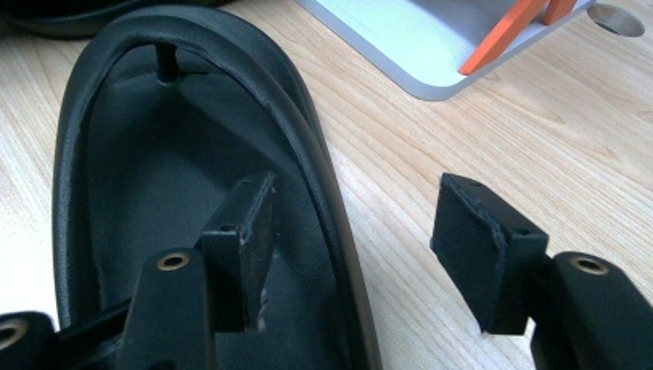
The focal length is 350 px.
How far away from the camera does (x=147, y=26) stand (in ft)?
0.387

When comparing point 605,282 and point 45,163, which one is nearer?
point 605,282

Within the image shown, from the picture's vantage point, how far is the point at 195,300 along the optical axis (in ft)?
0.189

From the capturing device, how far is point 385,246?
0.543 feet

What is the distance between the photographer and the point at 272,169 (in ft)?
0.572

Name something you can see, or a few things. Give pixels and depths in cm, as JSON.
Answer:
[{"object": "low grey two-tier stand", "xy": [399, 41], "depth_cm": 23.4}]

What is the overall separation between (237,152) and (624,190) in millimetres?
222

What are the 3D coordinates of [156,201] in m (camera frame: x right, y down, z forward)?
(-0.079, 0.008, 0.161)

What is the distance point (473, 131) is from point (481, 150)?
14 mm

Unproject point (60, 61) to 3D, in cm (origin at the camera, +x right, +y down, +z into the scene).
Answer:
(-15.6, -7.2, 20.1)

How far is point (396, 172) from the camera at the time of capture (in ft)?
0.621

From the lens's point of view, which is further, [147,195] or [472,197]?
[147,195]

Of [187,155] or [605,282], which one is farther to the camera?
[187,155]

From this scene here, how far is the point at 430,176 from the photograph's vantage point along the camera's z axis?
7.52 inches

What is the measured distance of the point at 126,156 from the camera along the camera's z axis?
0.555 feet

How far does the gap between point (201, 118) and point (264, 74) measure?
0.085 meters

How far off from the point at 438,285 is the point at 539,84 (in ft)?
0.582

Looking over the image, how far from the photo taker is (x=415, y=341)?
0.144 m
